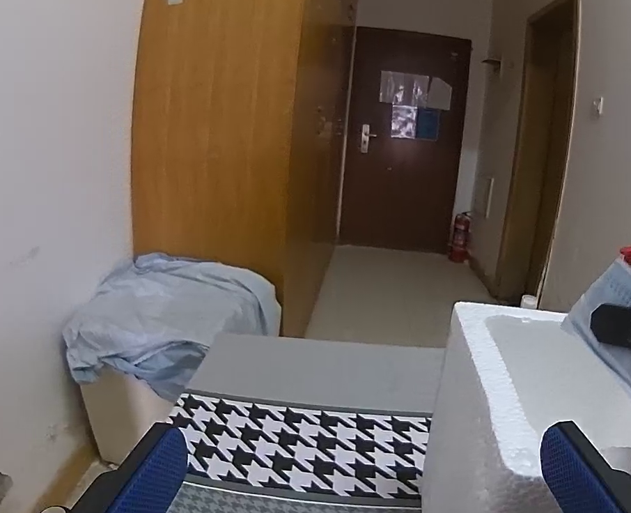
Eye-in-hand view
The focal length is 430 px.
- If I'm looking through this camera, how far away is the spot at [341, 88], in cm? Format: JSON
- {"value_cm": 299.2}
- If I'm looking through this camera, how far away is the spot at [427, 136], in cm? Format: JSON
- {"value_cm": 368.0}
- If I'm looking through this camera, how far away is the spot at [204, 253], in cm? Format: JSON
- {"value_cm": 149.7}
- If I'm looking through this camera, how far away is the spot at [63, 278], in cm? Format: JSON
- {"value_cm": 110.5}
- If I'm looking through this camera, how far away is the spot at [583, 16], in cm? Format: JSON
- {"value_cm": 161.0}
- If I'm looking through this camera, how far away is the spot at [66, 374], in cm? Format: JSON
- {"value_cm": 111.3}
